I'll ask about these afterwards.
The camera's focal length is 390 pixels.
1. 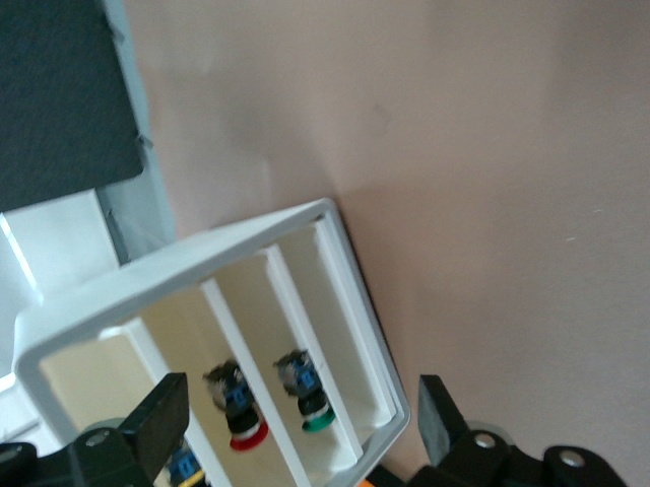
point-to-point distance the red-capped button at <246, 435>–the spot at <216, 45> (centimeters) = 43.0
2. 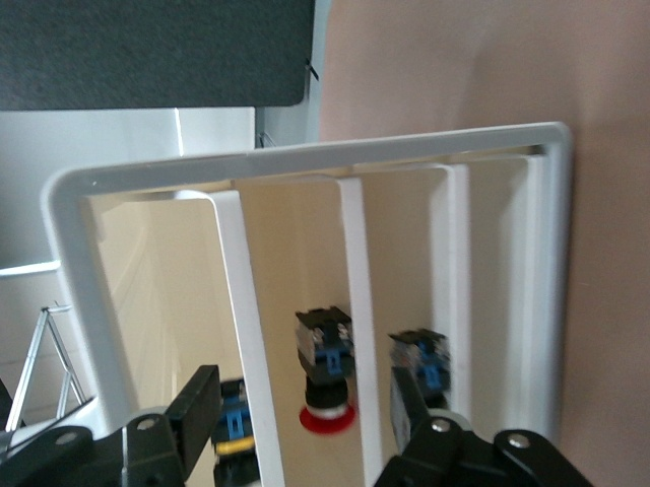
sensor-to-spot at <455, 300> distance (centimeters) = 24.6
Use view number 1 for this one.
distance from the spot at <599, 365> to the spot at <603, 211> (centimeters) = 11.7
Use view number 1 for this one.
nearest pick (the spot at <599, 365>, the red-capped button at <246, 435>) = spot at <599, 365>
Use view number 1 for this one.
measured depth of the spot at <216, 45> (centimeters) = 46.2
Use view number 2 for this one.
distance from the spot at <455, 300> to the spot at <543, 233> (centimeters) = 7.9
